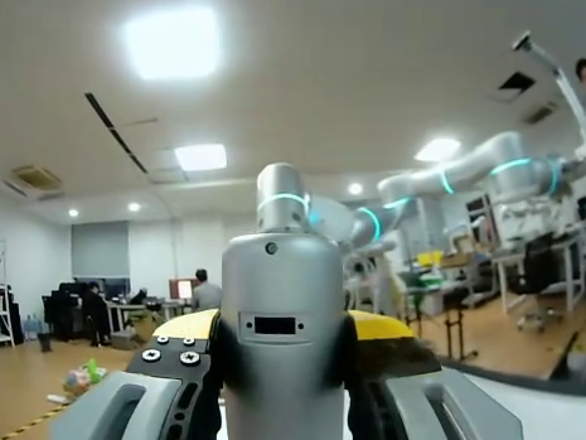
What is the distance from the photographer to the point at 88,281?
162.81 inches

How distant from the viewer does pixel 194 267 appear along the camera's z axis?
4.70 m

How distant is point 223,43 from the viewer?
1.54 metres

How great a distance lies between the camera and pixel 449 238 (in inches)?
175.93

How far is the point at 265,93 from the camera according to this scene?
2.21 m

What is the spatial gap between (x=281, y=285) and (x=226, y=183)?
13.095 feet

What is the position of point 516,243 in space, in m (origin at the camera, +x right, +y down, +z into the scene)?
(2.808, 0.372, 2.494)

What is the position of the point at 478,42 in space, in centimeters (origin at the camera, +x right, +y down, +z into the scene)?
(165.0, -151.0, 152.1)

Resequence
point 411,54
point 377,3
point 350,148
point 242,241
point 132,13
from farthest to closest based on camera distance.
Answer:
point 350,148 → point 411,54 → point 377,3 → point 132,13 → point 242,241

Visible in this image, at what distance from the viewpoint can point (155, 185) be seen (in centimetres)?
364.2

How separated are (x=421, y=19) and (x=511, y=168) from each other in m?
1.67

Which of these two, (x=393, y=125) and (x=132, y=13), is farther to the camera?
(x=393, y=125)

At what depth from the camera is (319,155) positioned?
3635 mm

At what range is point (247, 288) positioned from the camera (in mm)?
87

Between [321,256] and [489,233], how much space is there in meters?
5.56

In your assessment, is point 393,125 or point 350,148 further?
point 350,148

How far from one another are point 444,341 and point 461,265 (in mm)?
1613

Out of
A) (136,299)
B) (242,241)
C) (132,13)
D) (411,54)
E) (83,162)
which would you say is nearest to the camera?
(242,241)

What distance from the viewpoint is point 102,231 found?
4.42 metres

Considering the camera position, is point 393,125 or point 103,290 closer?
point 393,125

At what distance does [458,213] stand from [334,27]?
185.40 inches

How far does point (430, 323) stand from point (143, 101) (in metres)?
4.27

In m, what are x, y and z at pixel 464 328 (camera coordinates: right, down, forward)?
(2.030, 1.335, 2.522)
